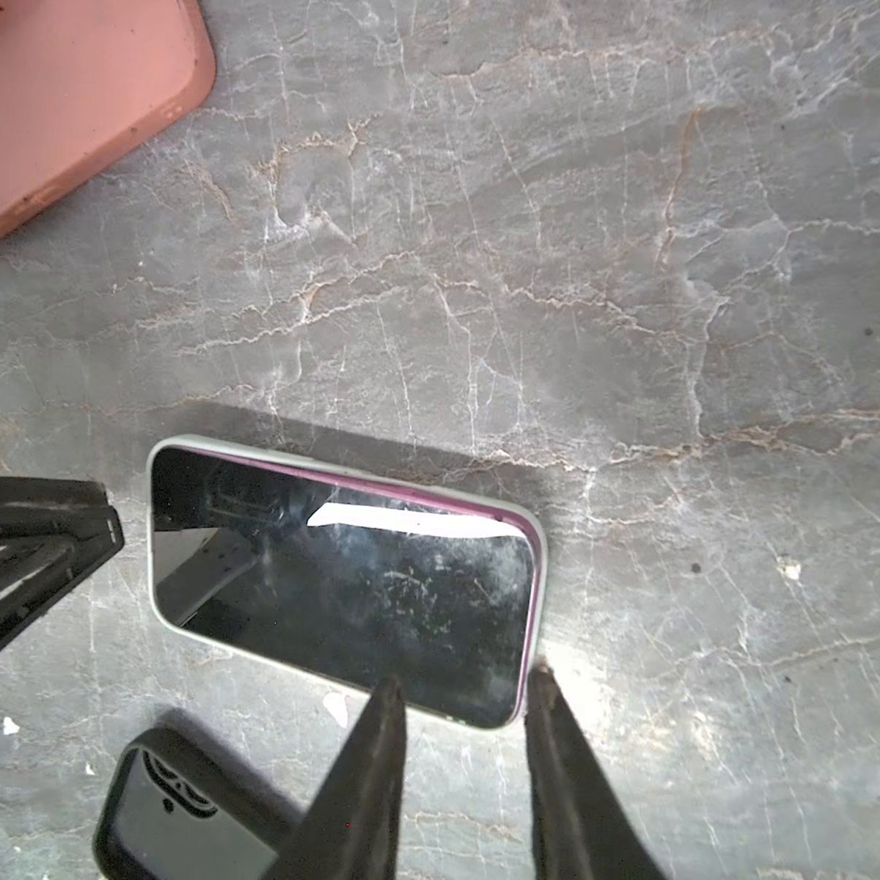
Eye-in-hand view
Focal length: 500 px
1. how far do the fingers have to go forward to get to the black case near (182,826)
Measure in cm. Just the number.
5.6
2. The phone case near (41,86): still ahead of the fingertips after they advance 40 cm in the direction they face? Yes or no?
no
3. I'm trying to aim at the phone case near (41,86) — tell me the sideways and up/down shift. Measure in cm. Just the number. Count right and down as positive.
(-16.9, -11.1)
4. To get my fingers lined up with the black case near (182,826), which way and how far do I move sideways? Measure in cm. Just the number. Positive means right.
-11.8
5. Does the hand have to go higher or lower in its camera image to point at the black case near (182,826)?
down
